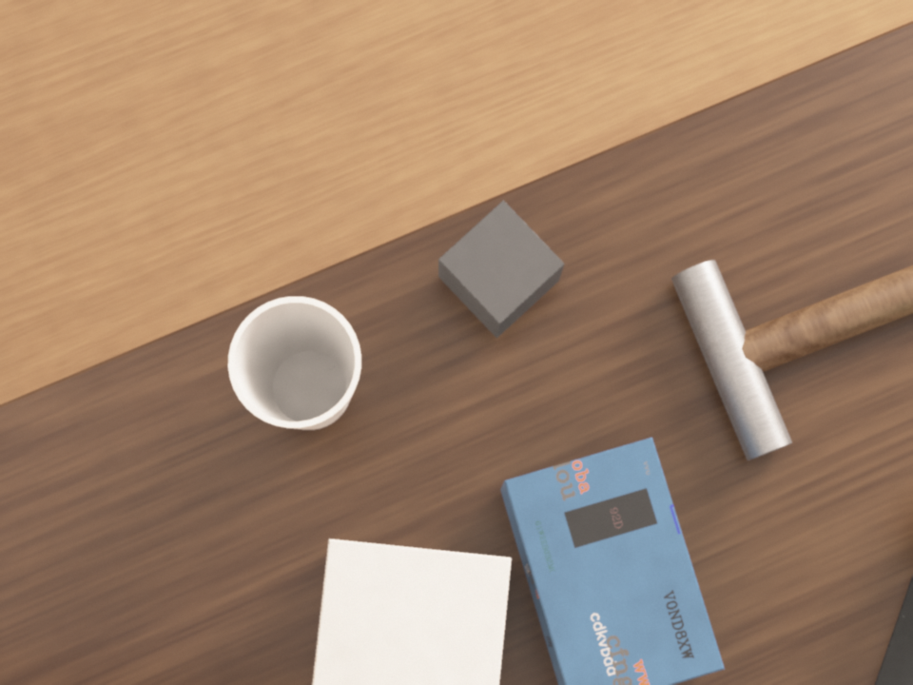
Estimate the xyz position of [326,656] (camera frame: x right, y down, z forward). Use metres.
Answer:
(-0.066, 0.159, 0.879)

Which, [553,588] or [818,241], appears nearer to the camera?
[553,588]

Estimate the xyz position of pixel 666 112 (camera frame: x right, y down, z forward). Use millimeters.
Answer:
(215, -236, 1782)

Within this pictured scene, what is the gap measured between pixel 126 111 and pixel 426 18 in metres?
0.323

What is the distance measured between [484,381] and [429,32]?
2.909 feet

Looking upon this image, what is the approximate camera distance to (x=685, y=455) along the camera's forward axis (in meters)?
0.971

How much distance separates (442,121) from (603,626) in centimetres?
96.5

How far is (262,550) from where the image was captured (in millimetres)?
961

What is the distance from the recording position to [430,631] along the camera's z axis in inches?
34.72

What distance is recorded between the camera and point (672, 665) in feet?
2.922

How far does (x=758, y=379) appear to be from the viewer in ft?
3.129

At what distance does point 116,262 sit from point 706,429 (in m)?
0.926

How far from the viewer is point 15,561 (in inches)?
37.75

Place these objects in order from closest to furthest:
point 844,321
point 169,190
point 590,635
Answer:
point 590,635, point 844,321, point 169,190

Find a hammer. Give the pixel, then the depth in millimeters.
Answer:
(776, 342), 956 millimeters

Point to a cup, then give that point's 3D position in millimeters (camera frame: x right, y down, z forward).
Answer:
(295, 362), at (-90, 11, 974)

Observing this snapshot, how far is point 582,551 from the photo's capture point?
2.951 feet

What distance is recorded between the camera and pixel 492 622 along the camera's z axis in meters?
0.883

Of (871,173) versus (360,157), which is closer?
(871,173)
